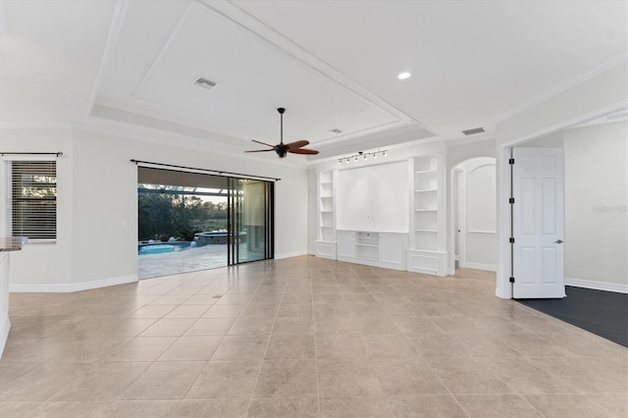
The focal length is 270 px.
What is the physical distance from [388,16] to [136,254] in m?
5.71

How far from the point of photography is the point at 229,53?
296cm

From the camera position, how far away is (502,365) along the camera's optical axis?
2354mm

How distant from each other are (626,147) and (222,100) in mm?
6899

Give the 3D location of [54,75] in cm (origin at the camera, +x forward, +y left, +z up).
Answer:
(298, 290, 150)

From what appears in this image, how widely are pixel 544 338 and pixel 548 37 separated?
118 inches

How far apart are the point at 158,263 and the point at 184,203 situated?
418 cm

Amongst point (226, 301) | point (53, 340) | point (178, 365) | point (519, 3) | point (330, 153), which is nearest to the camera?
point (519, 3)

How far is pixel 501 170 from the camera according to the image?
4.32 meters

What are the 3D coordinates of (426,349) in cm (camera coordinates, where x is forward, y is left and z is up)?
(262, -111, -139)

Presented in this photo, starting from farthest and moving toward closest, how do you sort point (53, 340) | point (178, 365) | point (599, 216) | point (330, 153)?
point (330, 153), point (599, 216), point (53, 340), point (178, 365)

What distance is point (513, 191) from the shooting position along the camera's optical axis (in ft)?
14.0

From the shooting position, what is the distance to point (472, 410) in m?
1.82

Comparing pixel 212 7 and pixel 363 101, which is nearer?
pixel 212 7

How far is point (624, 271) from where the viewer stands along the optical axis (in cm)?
455

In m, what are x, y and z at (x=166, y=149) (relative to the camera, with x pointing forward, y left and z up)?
(5.63, 3.12, 1.25)

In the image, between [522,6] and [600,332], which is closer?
[522,6]

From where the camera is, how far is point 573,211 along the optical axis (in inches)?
200

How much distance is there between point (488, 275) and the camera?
5.82 m

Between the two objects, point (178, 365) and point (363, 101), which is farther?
point (363, 101)

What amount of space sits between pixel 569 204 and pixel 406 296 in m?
3.82

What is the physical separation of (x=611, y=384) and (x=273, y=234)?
667 centimetres

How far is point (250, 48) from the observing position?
2857 millimetres
